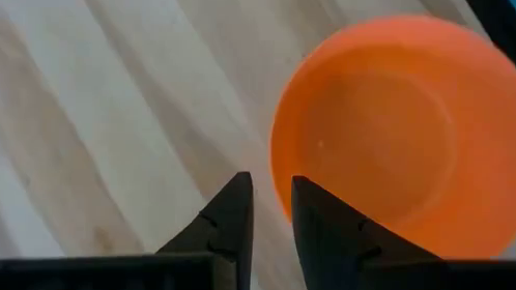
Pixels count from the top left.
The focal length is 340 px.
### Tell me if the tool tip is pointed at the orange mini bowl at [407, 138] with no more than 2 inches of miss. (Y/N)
N

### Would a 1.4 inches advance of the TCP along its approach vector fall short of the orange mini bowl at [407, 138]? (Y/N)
Y

